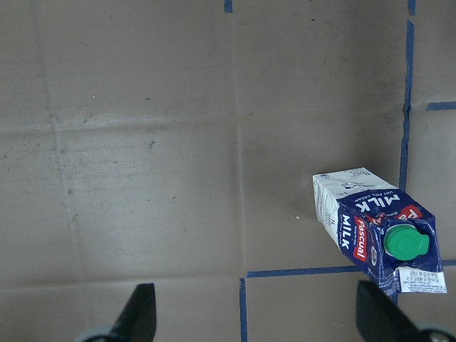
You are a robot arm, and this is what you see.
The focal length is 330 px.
the green cap real width ... 3.8 centimetres.
